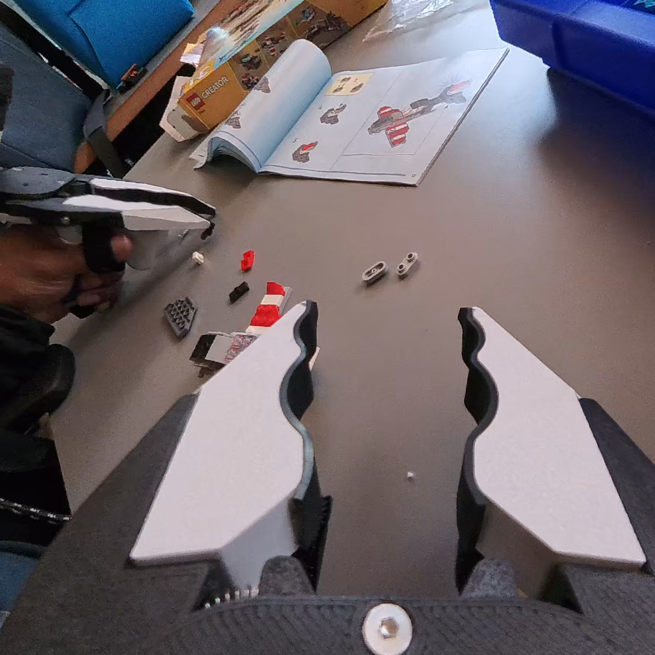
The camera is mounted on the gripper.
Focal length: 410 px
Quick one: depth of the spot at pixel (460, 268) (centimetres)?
20.6 centimeters
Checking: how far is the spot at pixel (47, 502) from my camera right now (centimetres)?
34.1 centimeters
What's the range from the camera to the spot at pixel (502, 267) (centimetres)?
19.1 centimeters
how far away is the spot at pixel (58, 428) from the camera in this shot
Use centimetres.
37.0 centimeters
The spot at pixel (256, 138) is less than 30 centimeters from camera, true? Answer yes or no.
no
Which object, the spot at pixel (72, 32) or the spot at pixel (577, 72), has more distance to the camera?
the spot at pixel (72, 32)
